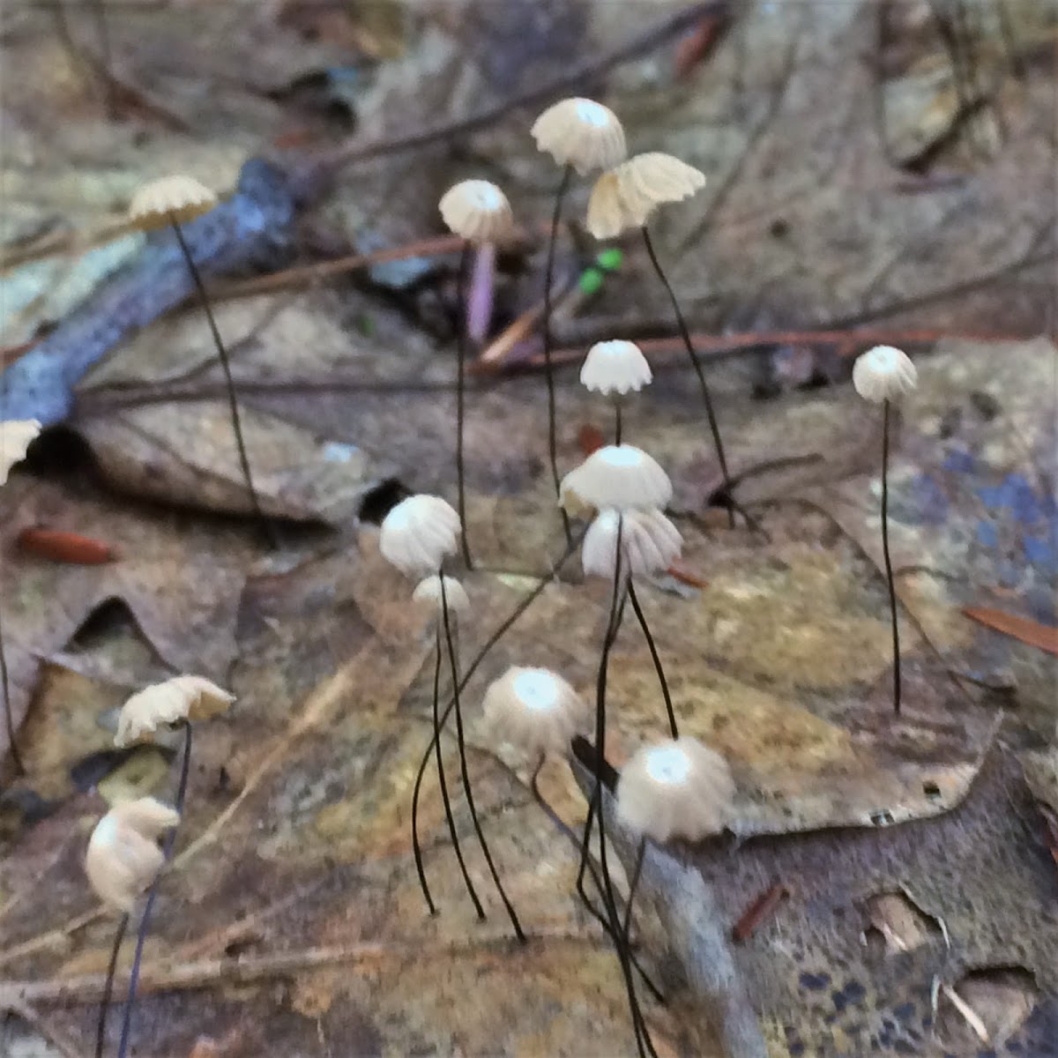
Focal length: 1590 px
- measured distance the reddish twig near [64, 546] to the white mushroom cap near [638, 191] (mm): 76
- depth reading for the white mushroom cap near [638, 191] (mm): 169
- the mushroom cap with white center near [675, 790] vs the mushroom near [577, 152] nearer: mushroom cap with white center
